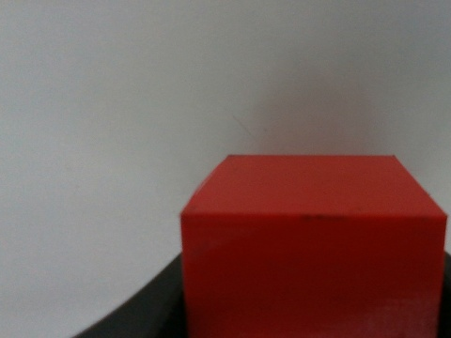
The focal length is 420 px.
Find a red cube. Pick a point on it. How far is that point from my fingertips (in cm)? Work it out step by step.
Where the fingertips would meet: at (313, 285), depth ≈ 11.9 cm
Red cube: at (315, 229), depth ≈ 8.2 cm
Forward = object depth − fingertip depth = 8.2 − 11.9 = -3.7 cm
Right of the fingertips ≈ -0.2 cm
Down from the fingertips ≈ -2.1 cm
Total distance = √(forward² + right² + down²) = √((-3.7)² + (-0.2)² + (-2.1)²) = 4.3 cm
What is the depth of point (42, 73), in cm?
12.5
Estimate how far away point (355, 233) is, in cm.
8.3
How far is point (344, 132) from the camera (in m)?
0.14
